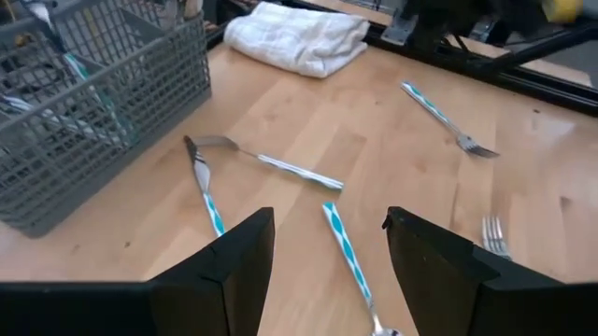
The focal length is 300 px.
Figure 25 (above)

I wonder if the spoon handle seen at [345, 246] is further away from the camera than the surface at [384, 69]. no
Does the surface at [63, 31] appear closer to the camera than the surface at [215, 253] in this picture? no
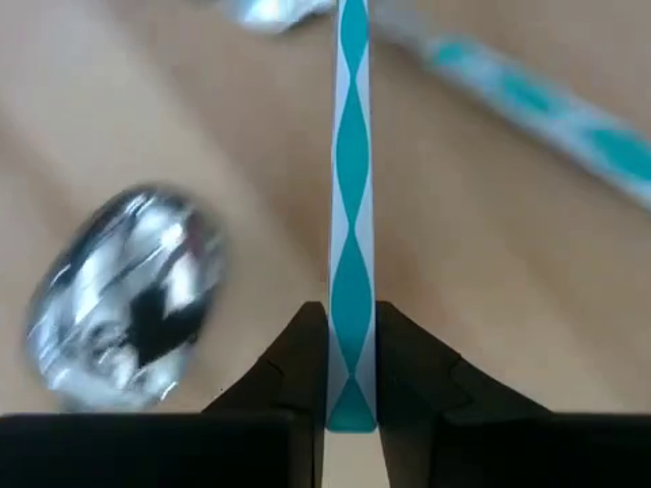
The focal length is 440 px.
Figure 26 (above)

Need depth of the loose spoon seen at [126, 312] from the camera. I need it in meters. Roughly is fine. That's 0.10 metres.
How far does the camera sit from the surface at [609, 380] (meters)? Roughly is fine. Estimated at 0.12 metres.
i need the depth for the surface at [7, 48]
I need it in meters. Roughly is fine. 0.10 metres from the camera.
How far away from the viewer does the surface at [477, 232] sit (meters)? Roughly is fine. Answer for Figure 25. Roughly 0.38 metres.
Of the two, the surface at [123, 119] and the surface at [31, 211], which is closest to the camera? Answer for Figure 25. The surface at [31, 211].
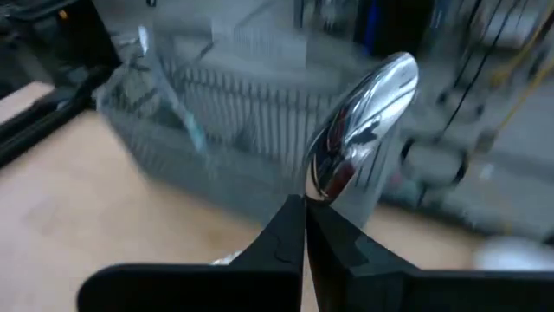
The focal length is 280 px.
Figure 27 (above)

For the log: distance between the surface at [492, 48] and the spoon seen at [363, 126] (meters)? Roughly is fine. Roughly 2.76 metres in a straight line.
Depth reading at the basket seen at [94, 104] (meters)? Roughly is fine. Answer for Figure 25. Approximately 0.31 metres.
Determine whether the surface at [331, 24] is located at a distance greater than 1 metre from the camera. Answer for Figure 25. no
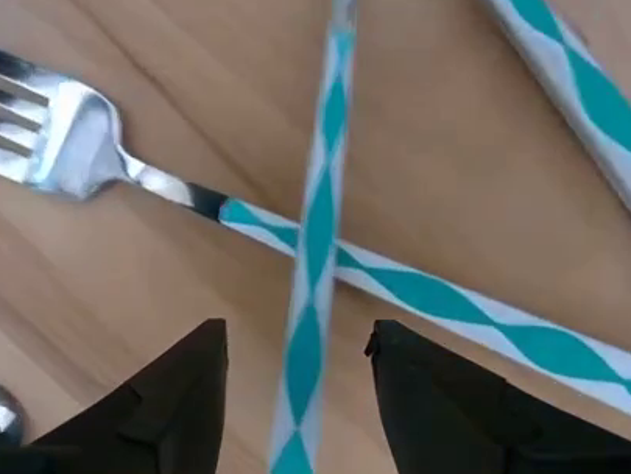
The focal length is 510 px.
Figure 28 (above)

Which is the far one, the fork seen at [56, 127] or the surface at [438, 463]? The fork seen at [56, 127] is the farther one.
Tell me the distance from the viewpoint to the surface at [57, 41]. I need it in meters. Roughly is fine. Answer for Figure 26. It's 0.10 metres away.
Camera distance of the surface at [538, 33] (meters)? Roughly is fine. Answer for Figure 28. Somewhere near 0.12 metres.
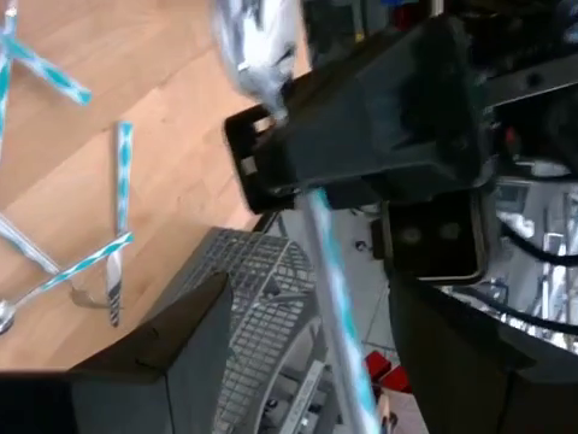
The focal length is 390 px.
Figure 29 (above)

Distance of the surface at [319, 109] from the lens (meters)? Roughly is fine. Approximately 0.11 metres.
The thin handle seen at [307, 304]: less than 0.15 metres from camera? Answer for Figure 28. yes
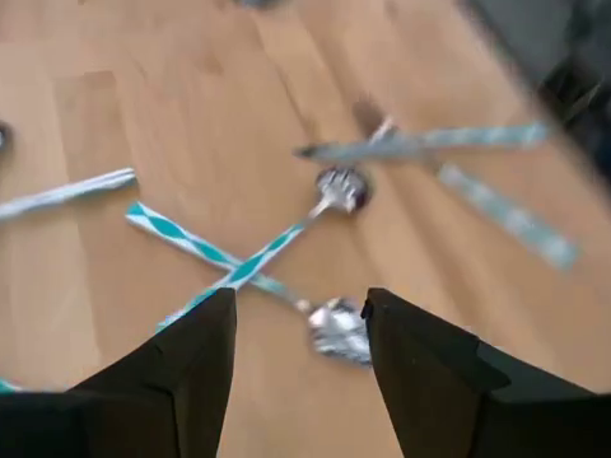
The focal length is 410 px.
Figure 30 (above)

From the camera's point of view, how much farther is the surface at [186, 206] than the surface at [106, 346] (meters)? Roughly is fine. Depth difference is 0.05 metres.
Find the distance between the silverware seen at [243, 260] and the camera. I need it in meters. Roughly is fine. Estimated at 0.29 metres.
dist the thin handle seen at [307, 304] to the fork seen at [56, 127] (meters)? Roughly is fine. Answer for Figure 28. That's roughly 0.07 metres.
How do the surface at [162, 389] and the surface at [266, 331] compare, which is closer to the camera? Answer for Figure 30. Pretty sure it's the surface at [162, 389].
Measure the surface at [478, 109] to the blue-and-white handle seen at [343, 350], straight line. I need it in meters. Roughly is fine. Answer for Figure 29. 0.09 metres
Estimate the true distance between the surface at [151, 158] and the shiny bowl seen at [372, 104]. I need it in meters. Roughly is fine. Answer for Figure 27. Straight line: 0.30 metres.
